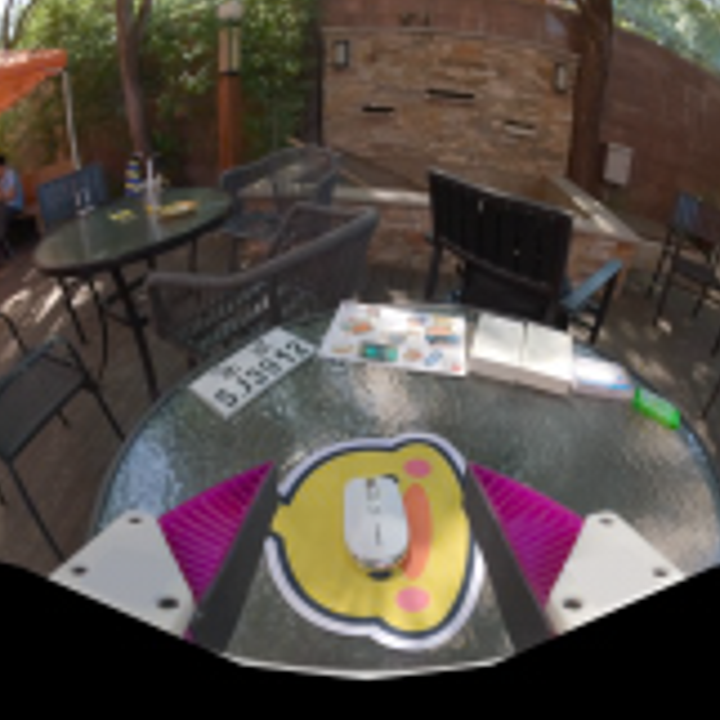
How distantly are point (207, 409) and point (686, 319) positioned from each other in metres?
3.005

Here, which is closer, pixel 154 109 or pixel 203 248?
pixel 203 248

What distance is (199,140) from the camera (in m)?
3.385

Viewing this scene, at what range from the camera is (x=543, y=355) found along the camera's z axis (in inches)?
20.60

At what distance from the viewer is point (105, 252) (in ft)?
2.940

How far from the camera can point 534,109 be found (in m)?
3.040

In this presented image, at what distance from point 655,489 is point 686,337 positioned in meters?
2.363

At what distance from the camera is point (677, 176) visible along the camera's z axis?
3094 mm

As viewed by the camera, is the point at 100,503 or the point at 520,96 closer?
the point at 100,503

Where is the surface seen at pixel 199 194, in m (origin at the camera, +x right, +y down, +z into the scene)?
(-0.630, -0.628, 1.327)

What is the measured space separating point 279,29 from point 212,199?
2650mm

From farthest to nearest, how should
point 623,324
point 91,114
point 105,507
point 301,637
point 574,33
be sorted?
point 91,114 > point 574,33 > point 623,324 > point 105,507 > point 301,637

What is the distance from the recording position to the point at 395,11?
2741 mm

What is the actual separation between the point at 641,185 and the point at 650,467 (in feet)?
15.298

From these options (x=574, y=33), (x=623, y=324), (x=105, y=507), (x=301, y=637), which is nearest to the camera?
(x=301, y=637)

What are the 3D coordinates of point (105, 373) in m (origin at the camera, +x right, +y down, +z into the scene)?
(-1.205, 0.090, 1.565)

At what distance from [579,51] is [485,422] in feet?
14.369

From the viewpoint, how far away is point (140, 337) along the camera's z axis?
3.927ft

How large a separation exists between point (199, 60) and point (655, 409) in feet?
14.257

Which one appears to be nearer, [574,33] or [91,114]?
[574,33]

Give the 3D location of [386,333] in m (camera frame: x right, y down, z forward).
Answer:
(0.042, -0.041, 0.605)

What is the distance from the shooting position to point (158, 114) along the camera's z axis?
10.432ft

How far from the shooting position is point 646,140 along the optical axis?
2995 mm
